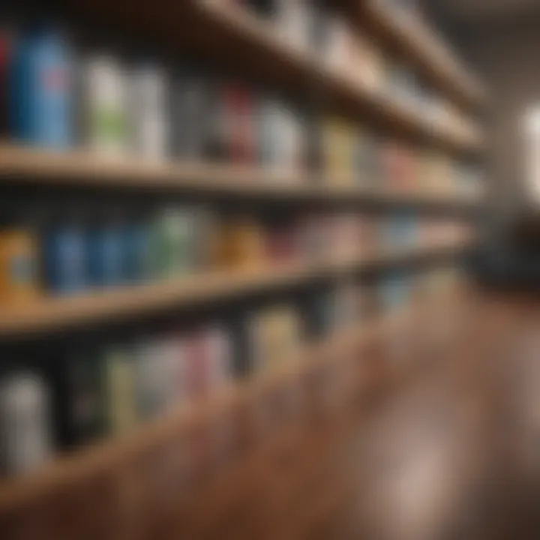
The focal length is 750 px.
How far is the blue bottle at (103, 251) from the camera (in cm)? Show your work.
Edge pixels: (105, 224), (105, 286)
Actual size: about 15.8 cm
Size in pixels = 286 - 224 = 62 px
Distance from the camera = focal length * actual size / size in pixels = 750 * 15.8 / 62 = 191.1 cm
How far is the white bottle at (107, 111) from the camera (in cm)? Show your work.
Edge pixels: (103, 56), (106, 154)
Actual size: about 24.9 cm
Size in pixels = sqrt((106 - 103)^2 + (154 - 56)^2) = 98 px
Distance from the camera = focal length * actual size / size in pixels = 750 * 24.9 / 98 = 190.6 cm
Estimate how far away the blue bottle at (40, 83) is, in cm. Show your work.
Edge pixels: (41, 31), (41, 146)
Actual size: about 26.4 cm
Size in pixels = 146 - 31 = 115 px
Distance from the camera = focal length * actual size / size in pixels = 750 * 26.4 / 115 = 172.2 cm
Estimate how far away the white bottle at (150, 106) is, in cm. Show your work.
Edge pixels: (147, 64), (153, 161)
Actual size: about 27.3 cm
Size in pixels = sqrt((153 - 147)^2 + (161 - 64)^2) = 97 px
Distance from the camera = focal length * actual size / size in pixels = 750 * 27.3 / 97 = 211.1 cm
